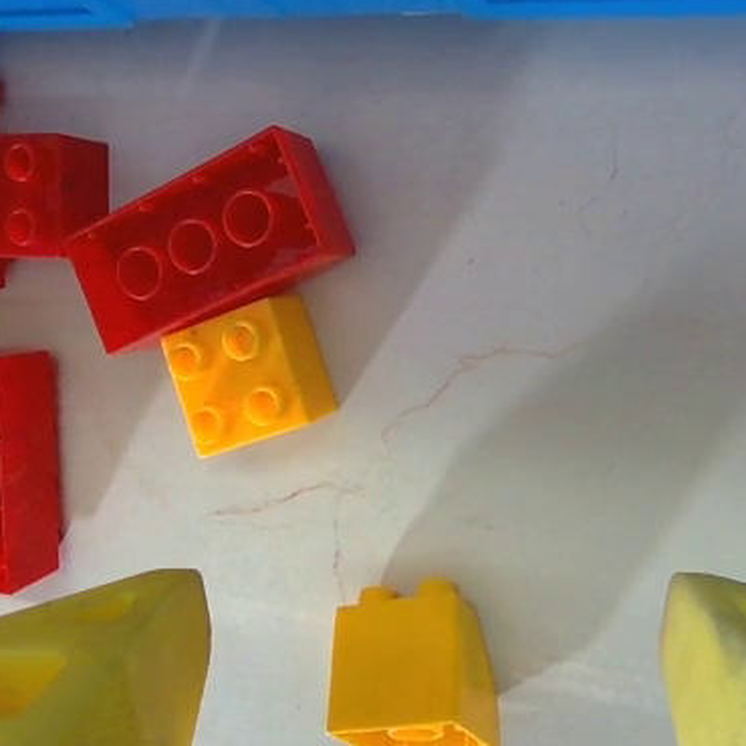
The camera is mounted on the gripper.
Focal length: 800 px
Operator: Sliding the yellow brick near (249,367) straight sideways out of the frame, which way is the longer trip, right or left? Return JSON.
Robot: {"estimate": "right"}
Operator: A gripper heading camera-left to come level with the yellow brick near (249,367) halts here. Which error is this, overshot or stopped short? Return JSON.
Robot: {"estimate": "stopped short"}
